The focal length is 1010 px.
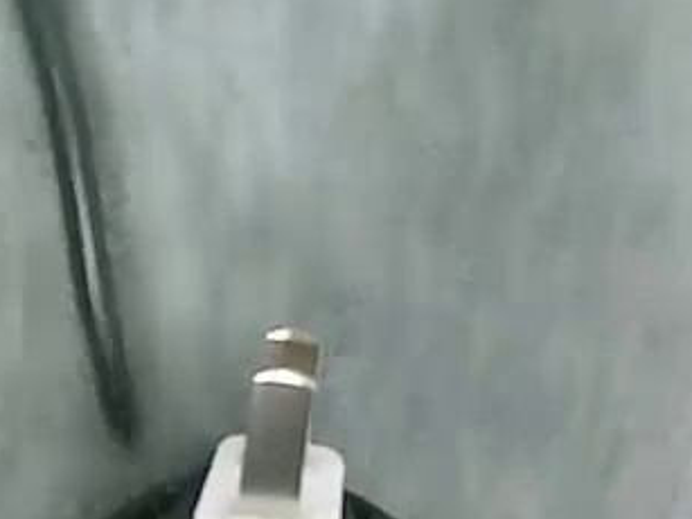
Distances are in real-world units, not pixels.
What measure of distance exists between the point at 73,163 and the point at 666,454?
95 millimetres

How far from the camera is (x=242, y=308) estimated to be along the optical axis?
124mm

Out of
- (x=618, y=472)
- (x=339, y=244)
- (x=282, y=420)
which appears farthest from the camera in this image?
(x=618, y=472)

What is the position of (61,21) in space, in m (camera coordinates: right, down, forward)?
(-0.031, -0.025, 0.113)

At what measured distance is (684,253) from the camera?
0.481 ft

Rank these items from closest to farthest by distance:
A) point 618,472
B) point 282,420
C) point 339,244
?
point 282,420 < point 339,244 < point 618,472

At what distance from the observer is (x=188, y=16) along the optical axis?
0.385 ft

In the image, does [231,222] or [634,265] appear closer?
[231,222]

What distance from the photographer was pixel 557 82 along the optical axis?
0.444ft

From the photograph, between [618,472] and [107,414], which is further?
[618,472]

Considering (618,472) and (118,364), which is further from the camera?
(618,472)

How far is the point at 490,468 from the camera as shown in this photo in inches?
5.52

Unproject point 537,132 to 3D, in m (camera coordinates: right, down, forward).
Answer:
(0.025, -0.016, 0.135)

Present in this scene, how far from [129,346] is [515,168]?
55 millimetres

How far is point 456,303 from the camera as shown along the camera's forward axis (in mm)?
135

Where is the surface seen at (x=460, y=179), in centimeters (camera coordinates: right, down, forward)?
(1.5, -1.0, 13.3)

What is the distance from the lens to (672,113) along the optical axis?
0.467 ft

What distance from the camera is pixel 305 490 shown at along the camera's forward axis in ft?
0.37

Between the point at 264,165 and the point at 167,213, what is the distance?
0.01m

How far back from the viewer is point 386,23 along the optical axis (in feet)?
0.41

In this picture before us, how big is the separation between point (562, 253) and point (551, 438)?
2.6cm

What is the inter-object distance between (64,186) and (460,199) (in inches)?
1.96

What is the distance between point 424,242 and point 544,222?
0.058 feet
